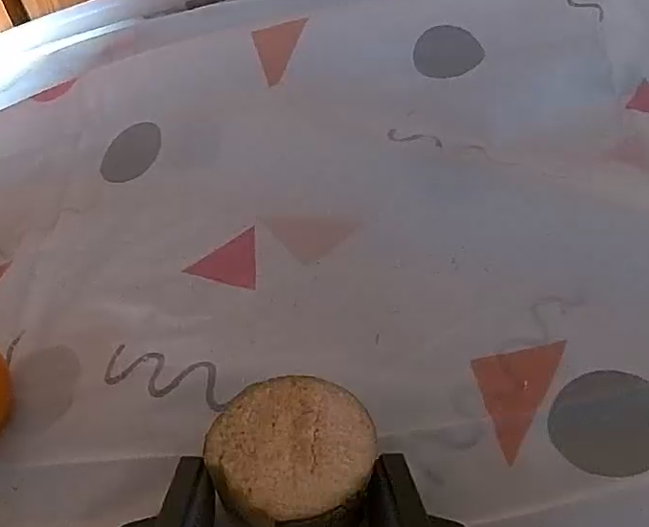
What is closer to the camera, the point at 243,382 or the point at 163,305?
the point at 243,382

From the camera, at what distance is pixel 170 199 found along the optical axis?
0.689 feet

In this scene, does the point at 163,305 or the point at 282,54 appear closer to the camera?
the point at 163,305

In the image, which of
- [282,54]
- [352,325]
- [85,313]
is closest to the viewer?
[352,325]

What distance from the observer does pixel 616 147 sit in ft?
0.63

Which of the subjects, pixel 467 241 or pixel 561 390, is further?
pixel 467 241

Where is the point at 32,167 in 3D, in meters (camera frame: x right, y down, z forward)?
(-0.134, -0.047, 0.247)

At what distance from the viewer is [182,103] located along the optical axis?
24.3 centimetres

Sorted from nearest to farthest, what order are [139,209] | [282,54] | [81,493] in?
[81,493] < [139,209] < [282,54]

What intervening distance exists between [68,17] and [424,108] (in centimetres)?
27.4

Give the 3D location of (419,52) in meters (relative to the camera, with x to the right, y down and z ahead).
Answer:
(0.040, -0.089, 0.236)

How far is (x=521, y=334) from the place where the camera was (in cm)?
14.2

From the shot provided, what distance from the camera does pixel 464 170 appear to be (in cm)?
19.2

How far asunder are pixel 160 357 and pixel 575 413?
4.28 inches

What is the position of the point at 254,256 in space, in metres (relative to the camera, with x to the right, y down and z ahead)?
(-0.021, -0.002, 0.181)

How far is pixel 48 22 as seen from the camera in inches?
13.93

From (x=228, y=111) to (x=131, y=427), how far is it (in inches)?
5.62

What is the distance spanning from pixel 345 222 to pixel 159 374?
7.3cm

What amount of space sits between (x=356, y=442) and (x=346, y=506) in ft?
0.04

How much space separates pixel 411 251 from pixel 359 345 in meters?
0.04

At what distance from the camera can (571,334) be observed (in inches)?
5.49

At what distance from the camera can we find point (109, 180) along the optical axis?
227 mm

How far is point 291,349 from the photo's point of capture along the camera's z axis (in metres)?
0.15
